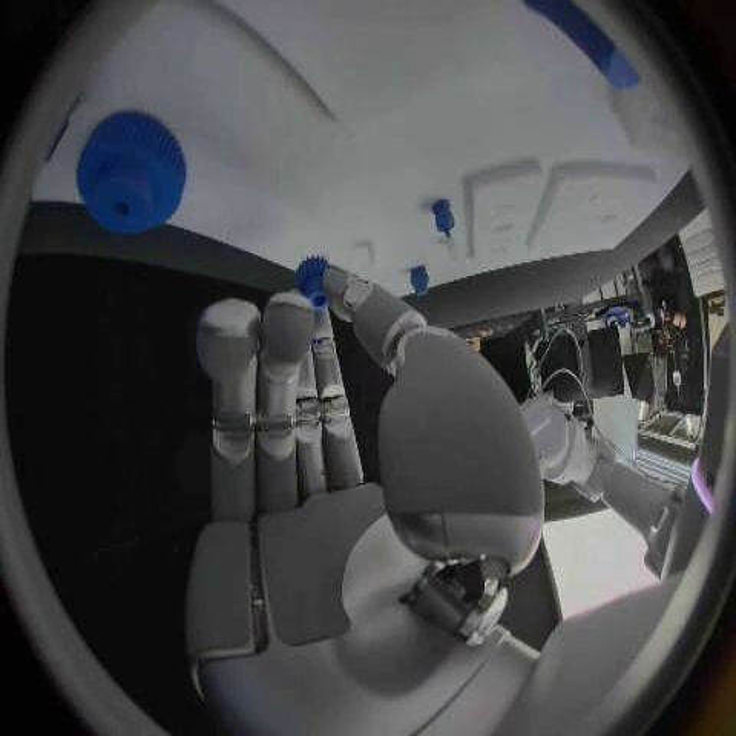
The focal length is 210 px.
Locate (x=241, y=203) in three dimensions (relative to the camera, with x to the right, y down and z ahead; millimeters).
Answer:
(-74, -80, 98)

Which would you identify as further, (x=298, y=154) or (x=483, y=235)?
(x=483, y=235)

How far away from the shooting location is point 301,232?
0.139 meters

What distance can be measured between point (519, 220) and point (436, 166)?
0.094m

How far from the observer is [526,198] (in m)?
0.100

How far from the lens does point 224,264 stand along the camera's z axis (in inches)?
6.23

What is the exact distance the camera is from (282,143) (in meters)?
0.071

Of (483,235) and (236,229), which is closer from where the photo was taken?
(236,229)

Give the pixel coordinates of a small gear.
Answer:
(313,278)

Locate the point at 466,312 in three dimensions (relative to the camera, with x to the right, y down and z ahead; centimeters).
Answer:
(25.5, -10.7, 45.8)

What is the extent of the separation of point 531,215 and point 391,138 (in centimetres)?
13.0

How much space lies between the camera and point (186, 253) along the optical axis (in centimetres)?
12.5

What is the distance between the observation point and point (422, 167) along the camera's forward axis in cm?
9.4

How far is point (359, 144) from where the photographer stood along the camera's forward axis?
8.0 centimetres

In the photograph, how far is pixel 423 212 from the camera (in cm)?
13.3

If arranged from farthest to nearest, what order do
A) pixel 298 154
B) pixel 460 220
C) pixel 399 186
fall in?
pixel 460 220 > pixel 399 186 > pixel 298 154

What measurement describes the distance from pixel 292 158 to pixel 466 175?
0.334 feet

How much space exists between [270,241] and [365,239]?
78 mm
